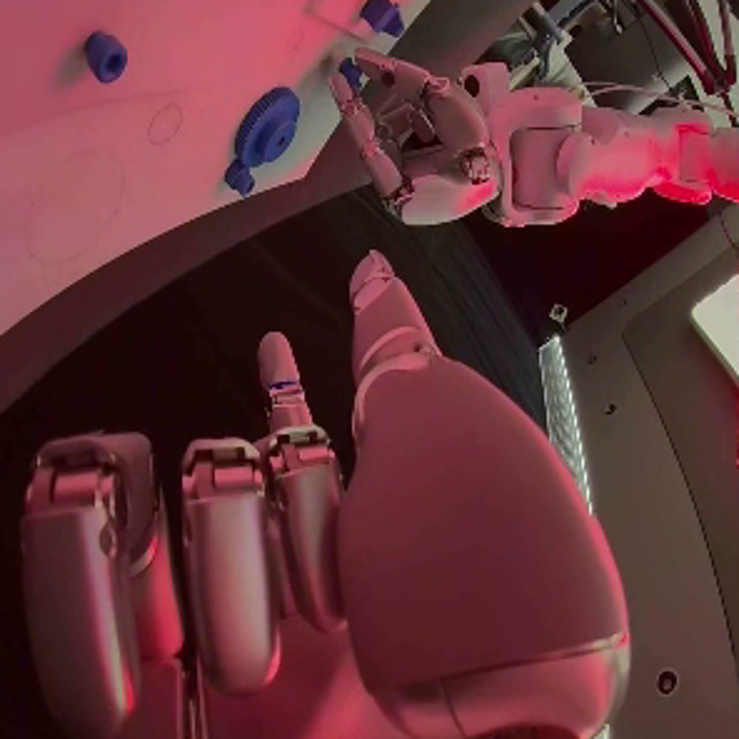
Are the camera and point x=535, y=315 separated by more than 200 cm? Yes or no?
yes
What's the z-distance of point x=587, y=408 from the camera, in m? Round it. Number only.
2.23
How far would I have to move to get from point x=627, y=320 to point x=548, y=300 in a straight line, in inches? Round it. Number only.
29
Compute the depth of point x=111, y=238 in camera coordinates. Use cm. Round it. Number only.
18
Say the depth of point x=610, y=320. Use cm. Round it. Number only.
246
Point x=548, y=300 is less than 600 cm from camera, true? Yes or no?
yes
